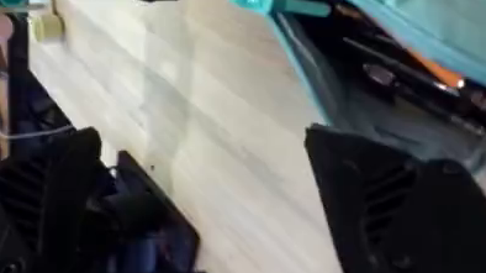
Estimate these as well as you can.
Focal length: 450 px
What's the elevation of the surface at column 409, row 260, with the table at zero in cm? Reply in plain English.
Its height is 21.4 cm.

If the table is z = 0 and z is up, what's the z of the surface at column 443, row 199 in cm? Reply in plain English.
Its height is 19.3 cm.

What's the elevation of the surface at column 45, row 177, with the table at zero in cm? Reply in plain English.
It's 25.7 cm up.

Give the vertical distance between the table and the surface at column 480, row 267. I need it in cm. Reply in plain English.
Its height is 20.6 cm.

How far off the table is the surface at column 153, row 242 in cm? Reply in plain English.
It's 1.8 cm up.

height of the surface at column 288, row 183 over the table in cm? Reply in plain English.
It's 0.0 cm up.

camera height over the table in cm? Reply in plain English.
The camera is at 29.0 cm.

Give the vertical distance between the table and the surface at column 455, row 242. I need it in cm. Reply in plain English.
Its height is 20.3 cm.

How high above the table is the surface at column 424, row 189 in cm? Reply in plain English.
It's 19.3 cm up.

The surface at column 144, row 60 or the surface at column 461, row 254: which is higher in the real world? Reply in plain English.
It's the surface at column 461, row 254.

